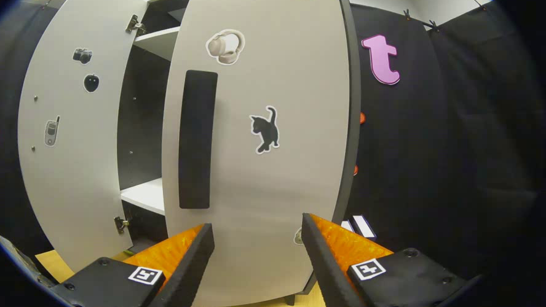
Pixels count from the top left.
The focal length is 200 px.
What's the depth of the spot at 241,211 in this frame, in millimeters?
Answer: I'd say 300 mm.
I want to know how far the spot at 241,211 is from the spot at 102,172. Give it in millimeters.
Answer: It comes to 350 mm.
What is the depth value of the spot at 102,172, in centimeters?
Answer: It's roughly 33.1 cm from the lens.
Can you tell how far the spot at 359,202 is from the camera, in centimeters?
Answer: Its depth is about 82.7 cm.
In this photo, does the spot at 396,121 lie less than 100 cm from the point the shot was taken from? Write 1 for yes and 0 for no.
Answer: 1
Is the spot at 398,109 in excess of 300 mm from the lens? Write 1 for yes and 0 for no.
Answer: 1
